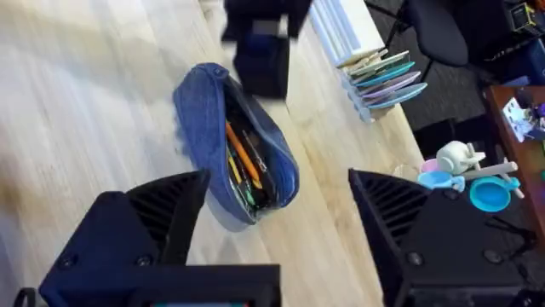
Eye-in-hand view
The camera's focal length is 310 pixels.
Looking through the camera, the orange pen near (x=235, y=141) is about 44 cm away.
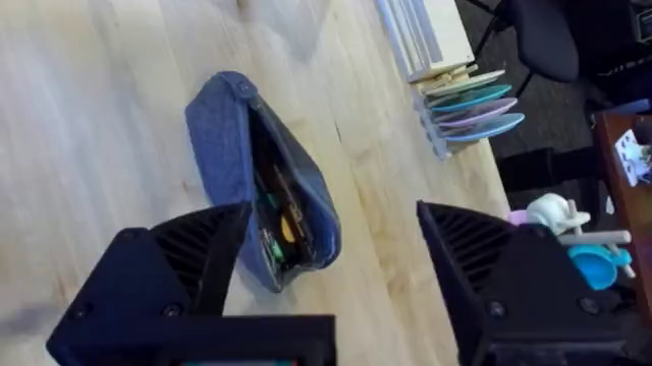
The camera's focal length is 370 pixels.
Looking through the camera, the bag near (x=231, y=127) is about 35 cm away.
